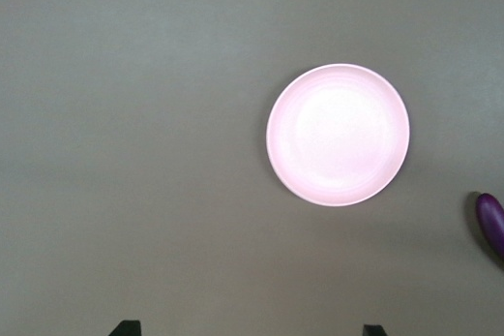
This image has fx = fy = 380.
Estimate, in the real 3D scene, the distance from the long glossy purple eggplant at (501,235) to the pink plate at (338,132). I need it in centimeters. 28.1 cm
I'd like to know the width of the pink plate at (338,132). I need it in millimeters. 198 mm
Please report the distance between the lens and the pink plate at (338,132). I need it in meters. 0.545 m
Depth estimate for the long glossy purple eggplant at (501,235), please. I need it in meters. 0.541 m
